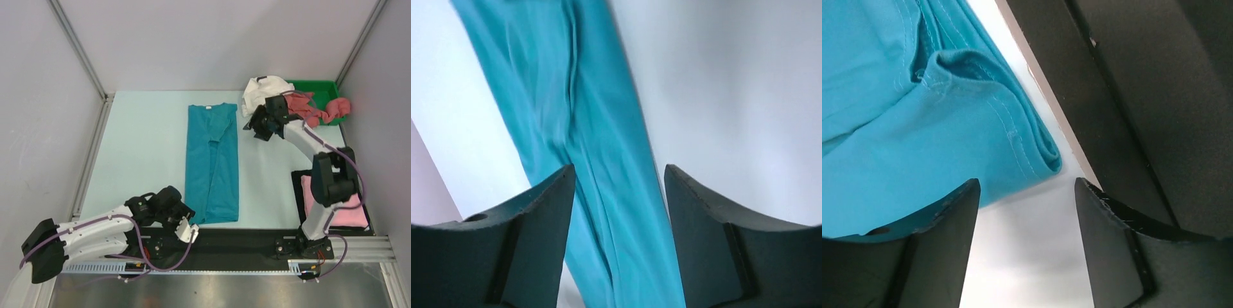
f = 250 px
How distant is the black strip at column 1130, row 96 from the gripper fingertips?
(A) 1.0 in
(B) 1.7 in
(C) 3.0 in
C
